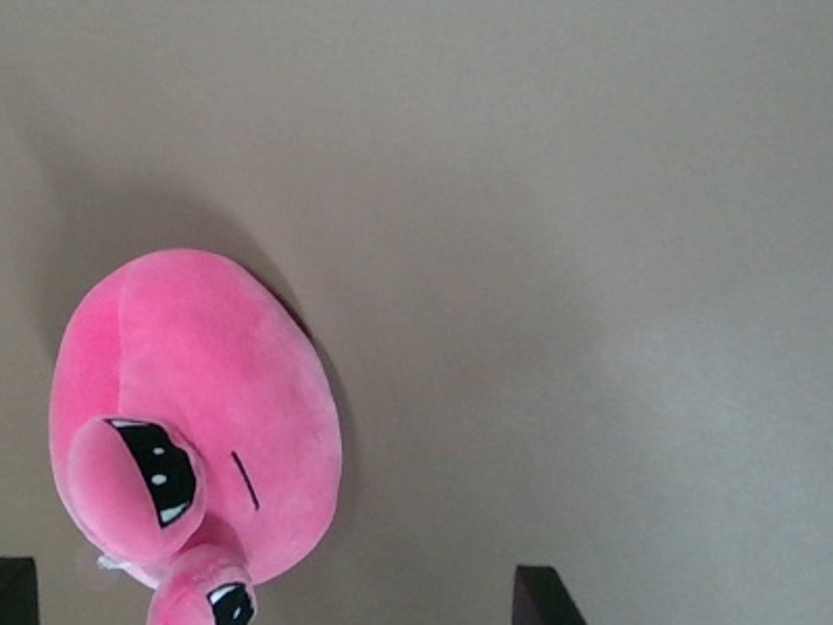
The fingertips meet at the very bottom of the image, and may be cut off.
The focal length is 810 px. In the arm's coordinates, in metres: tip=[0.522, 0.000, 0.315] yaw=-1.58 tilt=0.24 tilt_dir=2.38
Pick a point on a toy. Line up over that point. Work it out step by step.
Toy: pixel (196, 451)
Spot straight below the gripper: (395, 282)
Offset right in the picture: about -0.080 m
Offset up in the picture: about -0.052 m
Picture right, in the arm's axes = (cos(yaw), sin(yaw)) = (cos(-1.58), sin(-1.58)) = (-0.009, -1.000)
Picture up, in the arm's axes = (-sin(yaw), cos(yaw)) = (1.000, -0.009)
Move = offset right * picture right + offset up * picture up = -0.080 * (-0.009, -1.000) + (-0.052) * (1.000, -0.009) = (-0.051, 0.080) m
Target = tip + move = (0.522, 0.000) + (-0.051, 0.080) = (0.471, 0.080) m
Length of the move = sqrt((-0.051)^2 + 0.080^2) = 0.095 m
Already lined up (within 0.02 m)? 0.095 >= 0.02, so no
